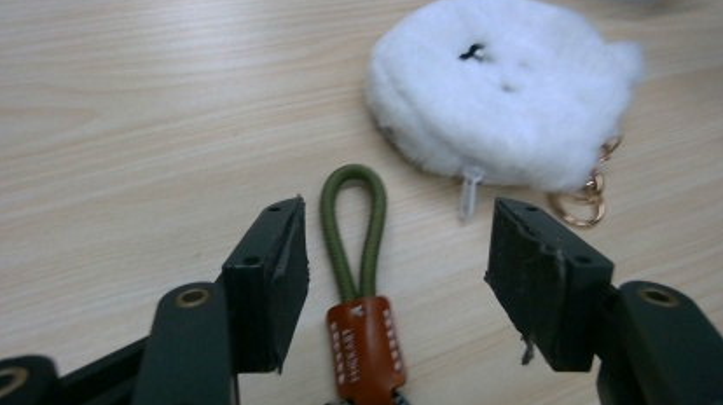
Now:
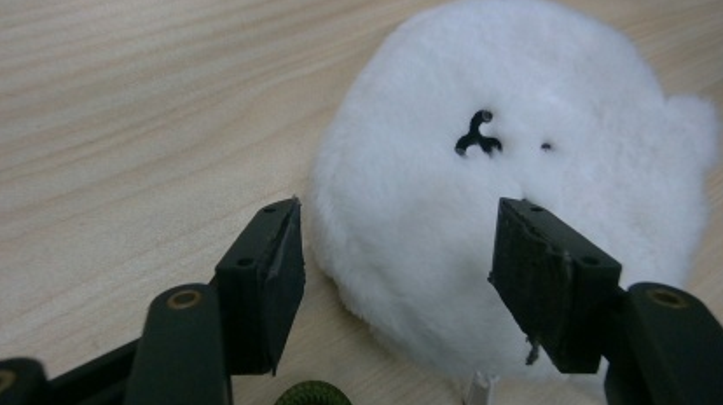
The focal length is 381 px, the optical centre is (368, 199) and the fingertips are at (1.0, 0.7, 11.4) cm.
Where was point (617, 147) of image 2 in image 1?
[570, 65]
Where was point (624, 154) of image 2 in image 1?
[574, 69]
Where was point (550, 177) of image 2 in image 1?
[524, 77]
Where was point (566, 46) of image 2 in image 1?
[537, 17]
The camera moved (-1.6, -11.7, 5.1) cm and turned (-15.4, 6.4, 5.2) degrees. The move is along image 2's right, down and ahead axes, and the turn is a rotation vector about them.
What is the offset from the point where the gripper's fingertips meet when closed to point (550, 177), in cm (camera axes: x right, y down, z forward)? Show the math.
Same point in image 1: (524, 77)
Lens distortion: small
With the camera's turn undone = (524, 77) rotated by (15.4, -6.4, -5.2) degrees = (476, -56)
Shift in y = -56 - 177 = -233 px
Pixels from centre = -56 - 199 = -255 px
Depth = (focal length × move down - pixels from centre × move ahead) / shift = (381 × (-11.7) - (-255) × 5.1) / (-233) = (-4457.7 - (-1300.5)) / (-233) = -3157.2 / (-233) = 13.6 cm
Right of the camera = (x - centre x) × depth / focal length = (550 - 368) × 13.6 / 381 = 6.5 cm
Down from the camera = (y - centre y) × depth / focal length = (177 - 199) × 13.6 / 381 = -0.8 cm
Offset = (right, down, depth) - fingertips = (6.5, -0.8, 13.6) - (1.0, 0.7, 11.4) = (5.5, -1.5, 2.2) cm
Is that point where the fingertips would close? no
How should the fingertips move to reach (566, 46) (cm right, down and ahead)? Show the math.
Same point in image 1: (537, 17)
Lens distortion: small
With the camera's turn undone = (537, 17) rotated by (15.4, -6.4, -5.2) degrees = (491, -135)
Shift in y = -135 - 46 = -181 px
Pixels from centre = -135 - 199 = -334 px
Depth = (focal length × move down - pixels from centre × move ahead) / shift = (381 × (-11.7) - (-334) × 5.1) / (-181) = (-4457.7 - (-1703.4)) / (-181) = -2754.3 / (-181) = 15.2 cm
Right of the camera = (x - centre x) × depth / focal length = (566 - 368) × 15.2 / 381 = 7.9 cm
Down from the camera = (y - centre y) × depth / focal length = (46 - 199) × 15.2 / 381 = -6.1 cm
Offset = (right, down, depth) - fingertips = (7.9, -6.1, 15.2) - (1.0, 0.7, 11.4) = (6.9, -6.8, 3.8) cm
Is that point where the fingertips would close? no
